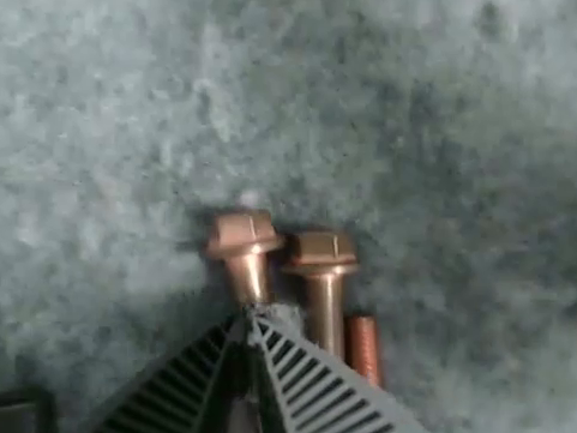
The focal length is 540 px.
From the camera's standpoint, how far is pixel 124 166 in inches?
5.15

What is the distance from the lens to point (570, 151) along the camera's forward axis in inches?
5.24

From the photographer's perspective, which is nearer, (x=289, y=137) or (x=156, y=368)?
(x=156, y=368)

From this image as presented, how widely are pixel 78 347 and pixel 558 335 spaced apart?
11.5cm

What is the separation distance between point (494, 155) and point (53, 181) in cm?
10.6

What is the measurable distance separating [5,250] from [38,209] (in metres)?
0.013

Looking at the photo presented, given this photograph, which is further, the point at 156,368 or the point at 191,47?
the point at 191,47

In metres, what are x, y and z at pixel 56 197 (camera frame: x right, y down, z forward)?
(-0.056, -0.005, 0.130)

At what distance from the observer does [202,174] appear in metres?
0.131

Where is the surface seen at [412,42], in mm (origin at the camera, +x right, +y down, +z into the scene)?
(30, -42, 135)

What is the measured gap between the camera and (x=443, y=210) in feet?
0.430

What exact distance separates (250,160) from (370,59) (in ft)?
0.125

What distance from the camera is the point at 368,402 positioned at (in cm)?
9.3

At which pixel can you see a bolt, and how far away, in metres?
(246, 239), 0.119 metres

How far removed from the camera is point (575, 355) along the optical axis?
130 mm

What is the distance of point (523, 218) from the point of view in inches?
5.18

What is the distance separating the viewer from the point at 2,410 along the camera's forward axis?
11.4 cm
